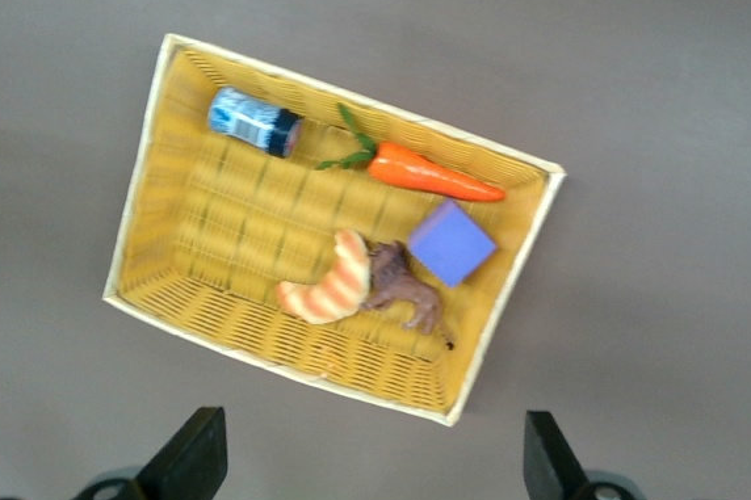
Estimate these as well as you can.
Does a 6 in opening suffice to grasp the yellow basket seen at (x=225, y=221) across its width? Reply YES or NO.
NO.
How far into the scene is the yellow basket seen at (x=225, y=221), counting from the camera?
~552 mm.
